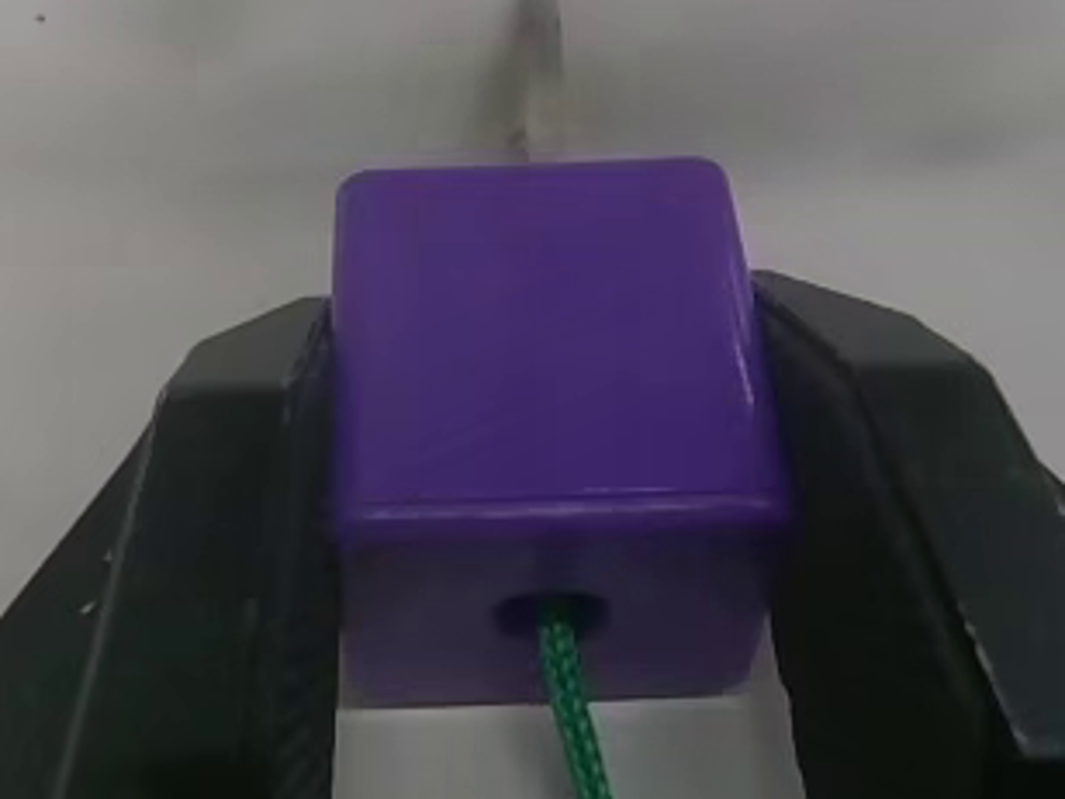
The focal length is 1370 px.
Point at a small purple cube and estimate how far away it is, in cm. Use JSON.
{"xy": [548, 423], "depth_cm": 8.4}
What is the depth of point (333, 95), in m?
0.140
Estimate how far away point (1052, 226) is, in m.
0.124
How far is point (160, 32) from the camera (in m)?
0.148
